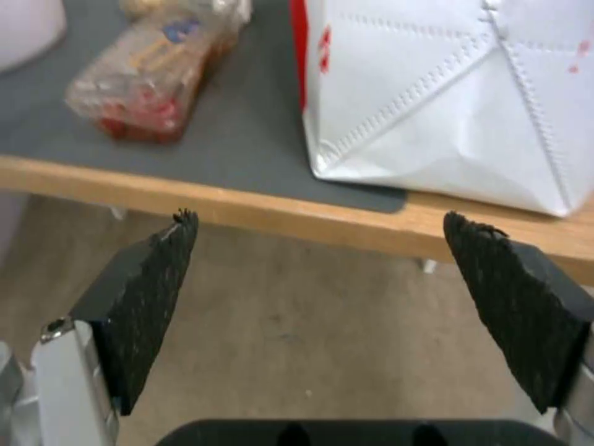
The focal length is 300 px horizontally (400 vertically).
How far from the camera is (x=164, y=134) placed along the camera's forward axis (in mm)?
279

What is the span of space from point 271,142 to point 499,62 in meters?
0.18

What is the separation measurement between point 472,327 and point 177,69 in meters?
1.10

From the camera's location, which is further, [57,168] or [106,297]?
[57,168]

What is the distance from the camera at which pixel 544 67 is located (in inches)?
6.79

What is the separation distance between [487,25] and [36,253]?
1512mm

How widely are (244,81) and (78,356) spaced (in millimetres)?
324

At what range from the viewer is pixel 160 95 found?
10.48 inches

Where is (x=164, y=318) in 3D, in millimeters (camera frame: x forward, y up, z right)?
(95, -23, -42)

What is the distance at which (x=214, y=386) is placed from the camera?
916mm

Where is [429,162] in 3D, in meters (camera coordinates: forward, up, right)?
(0.218, 0.032, 0.094)

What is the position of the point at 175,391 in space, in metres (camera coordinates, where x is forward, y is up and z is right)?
(0.909, -0.383, -0.375)

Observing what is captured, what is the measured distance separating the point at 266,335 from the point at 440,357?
1.867 feet

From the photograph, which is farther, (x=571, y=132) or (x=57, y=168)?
(x=57, y=168)

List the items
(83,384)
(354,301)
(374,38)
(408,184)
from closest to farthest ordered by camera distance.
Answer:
(83,384) < (374,38) < (408,184) < (354,301)

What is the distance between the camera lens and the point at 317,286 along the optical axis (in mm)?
1103

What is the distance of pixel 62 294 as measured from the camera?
1.07 m

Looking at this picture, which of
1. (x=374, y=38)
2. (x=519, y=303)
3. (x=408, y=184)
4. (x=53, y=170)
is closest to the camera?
(x=519, y=303)

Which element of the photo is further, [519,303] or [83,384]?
[519,303]

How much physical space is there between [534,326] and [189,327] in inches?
41.60

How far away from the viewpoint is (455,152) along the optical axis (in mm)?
209

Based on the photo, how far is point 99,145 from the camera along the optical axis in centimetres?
28.5

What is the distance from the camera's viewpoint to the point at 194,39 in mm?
316
